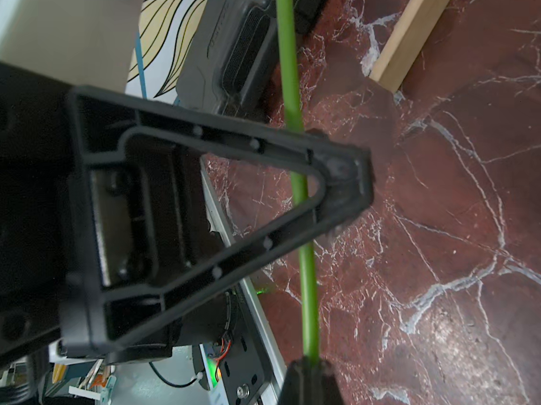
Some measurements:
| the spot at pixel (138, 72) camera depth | 507 mm |
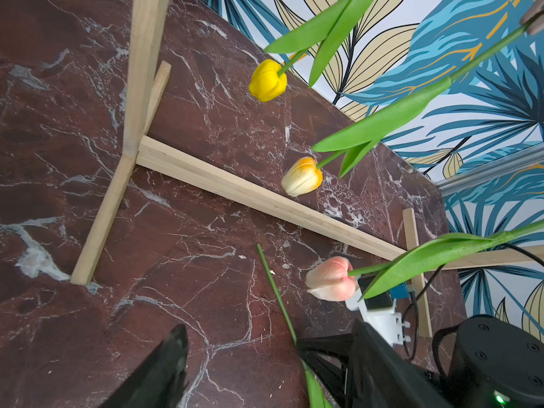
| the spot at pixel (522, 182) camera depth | 662 mm |
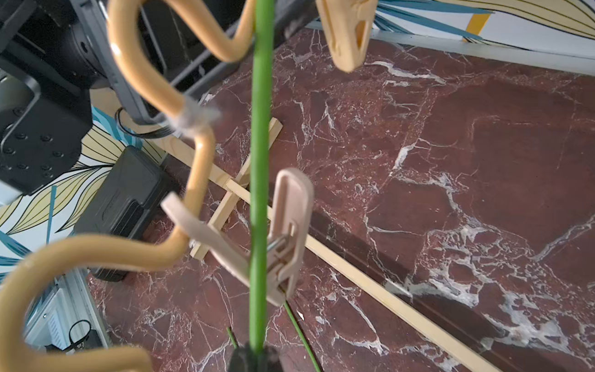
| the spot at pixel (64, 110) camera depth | 173 mm |
